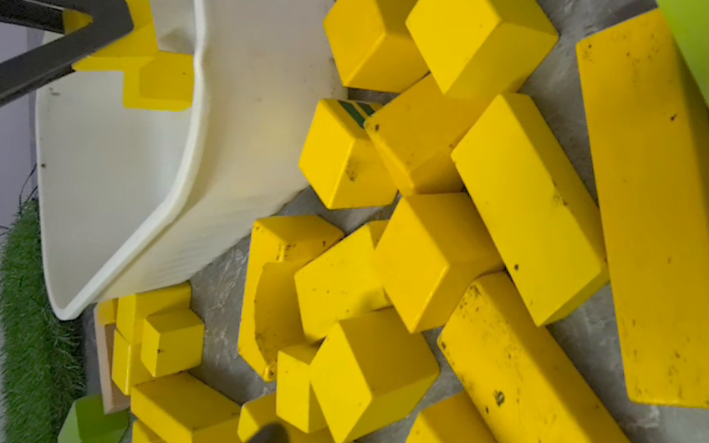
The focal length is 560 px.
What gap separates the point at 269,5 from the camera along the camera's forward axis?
0.738ft

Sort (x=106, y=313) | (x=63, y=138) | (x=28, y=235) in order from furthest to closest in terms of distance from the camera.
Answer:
(x=28, y=235) → (x=106, y=313) → (x=63, y=138)

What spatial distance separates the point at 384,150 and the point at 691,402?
11.8 cm

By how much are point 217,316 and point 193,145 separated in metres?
0.18

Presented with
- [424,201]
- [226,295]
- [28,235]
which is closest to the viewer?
[424,201]

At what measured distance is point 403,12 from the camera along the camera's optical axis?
0.651ft

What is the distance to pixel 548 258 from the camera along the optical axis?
0.16 meters

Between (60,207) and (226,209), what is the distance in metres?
0.17

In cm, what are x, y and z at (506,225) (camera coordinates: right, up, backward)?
(4.6, -0.1, -16.8)

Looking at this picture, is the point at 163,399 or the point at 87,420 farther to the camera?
the point at 87,420

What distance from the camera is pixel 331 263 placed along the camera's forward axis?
24.9cm

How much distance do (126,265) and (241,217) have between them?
0.05m

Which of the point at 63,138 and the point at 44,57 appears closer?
the point at 44,57

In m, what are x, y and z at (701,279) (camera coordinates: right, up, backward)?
(0.080, -0.014, -0.118)

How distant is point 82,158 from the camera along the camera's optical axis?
1.328 ft

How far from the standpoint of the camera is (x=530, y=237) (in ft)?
0.53

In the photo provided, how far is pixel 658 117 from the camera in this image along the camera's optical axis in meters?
0.12

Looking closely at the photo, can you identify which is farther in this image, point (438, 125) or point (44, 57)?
point (44, 57)

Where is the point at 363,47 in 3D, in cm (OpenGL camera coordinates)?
(0.4, 5.7, -19.9)

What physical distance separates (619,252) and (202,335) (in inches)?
12.02

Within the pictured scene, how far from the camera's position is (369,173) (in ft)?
0.72

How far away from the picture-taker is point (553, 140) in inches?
6.45
